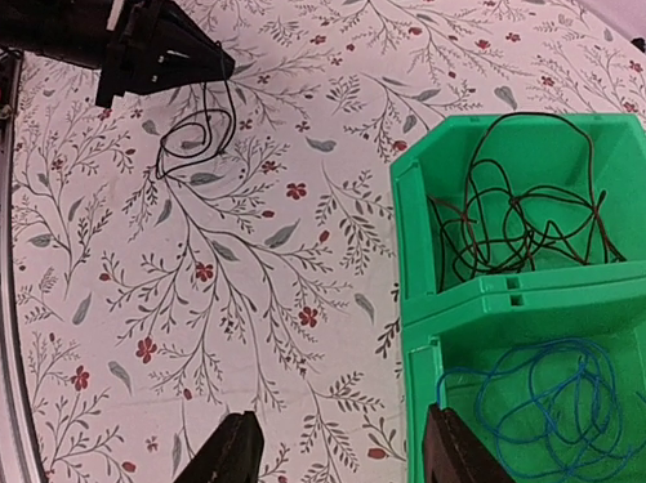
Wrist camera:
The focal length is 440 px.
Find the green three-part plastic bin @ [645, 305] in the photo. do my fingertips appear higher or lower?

In the photo, the fingertips appear lower than the green three-part plastic bin @ [645, 305].

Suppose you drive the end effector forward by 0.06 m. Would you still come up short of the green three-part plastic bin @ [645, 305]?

Yes

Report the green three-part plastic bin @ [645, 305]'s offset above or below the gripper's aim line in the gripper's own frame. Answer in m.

The gripper should go 0.053 m down.

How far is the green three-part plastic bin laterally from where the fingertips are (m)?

About 0.179 m to the right.

